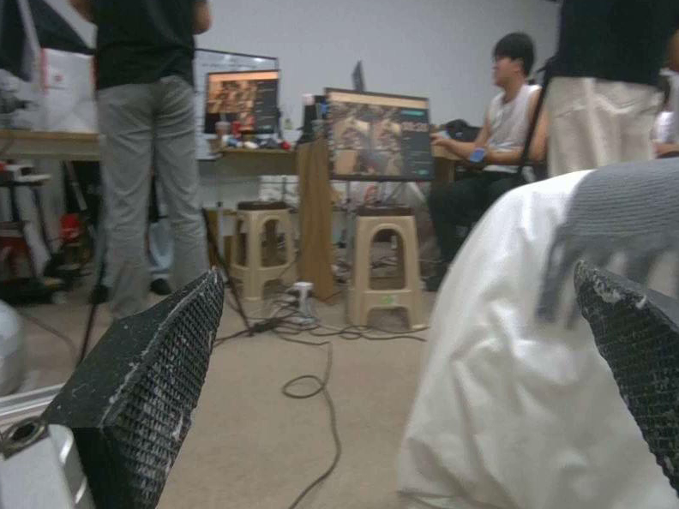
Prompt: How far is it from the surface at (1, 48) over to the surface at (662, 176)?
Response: 1.739 m

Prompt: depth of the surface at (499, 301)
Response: 0.388 m

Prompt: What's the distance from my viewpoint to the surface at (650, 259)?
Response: 0.295 m

